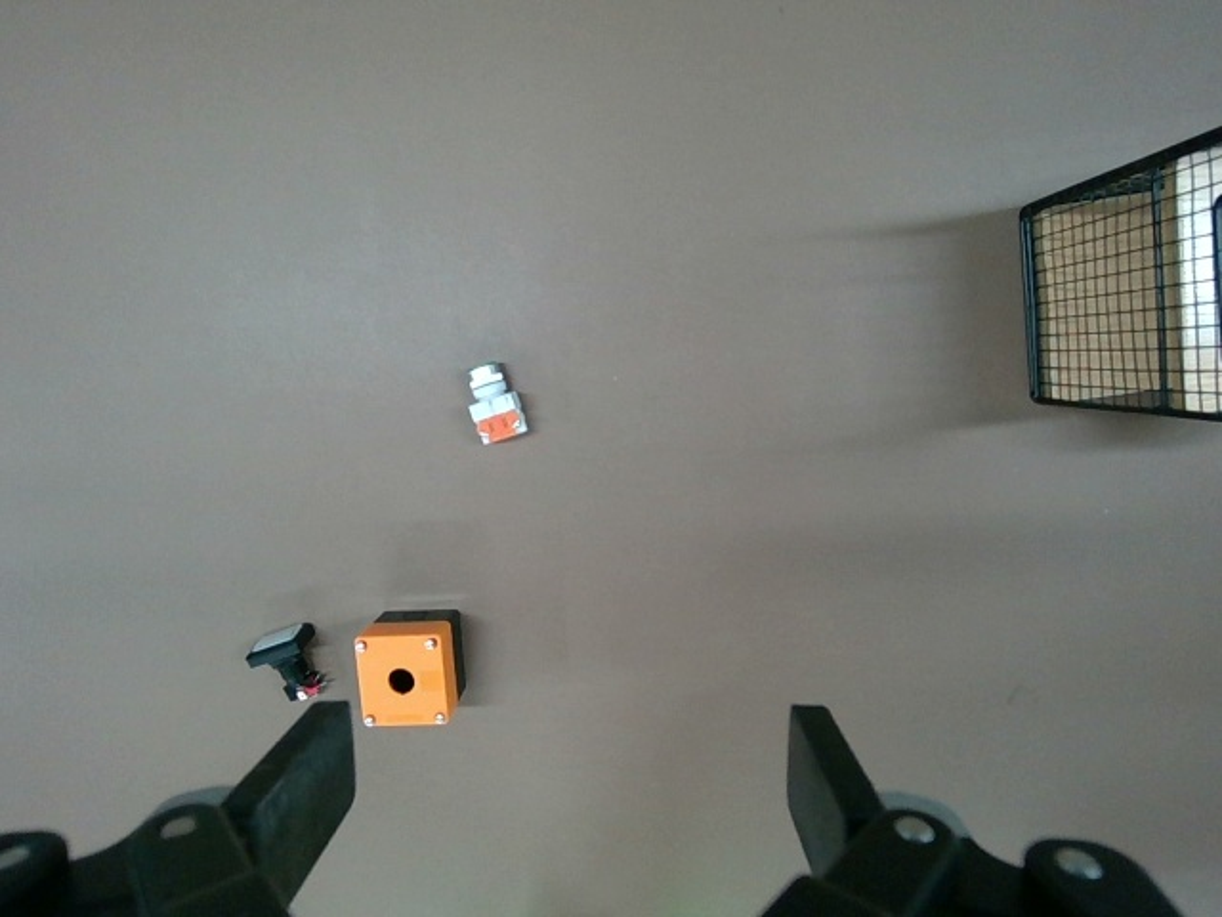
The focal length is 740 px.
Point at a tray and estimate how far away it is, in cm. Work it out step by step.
Position in the image: (1117, 287)
Edges: (1120, 169), (1120, 409)
Size in the image = 409 - 169 = 240 px
Physical size: about 15.7 cm
Depth = focal length * physical size / size in the image = 740 * 15.7 / 240 = 48.4 cm
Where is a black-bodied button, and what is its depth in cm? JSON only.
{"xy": [287, 660], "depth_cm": 63.3}
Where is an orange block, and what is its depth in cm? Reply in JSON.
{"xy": [401, 703], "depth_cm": 60.0}
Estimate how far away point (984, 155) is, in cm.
58.1
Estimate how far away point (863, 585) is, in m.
0.635
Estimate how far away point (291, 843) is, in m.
0.123
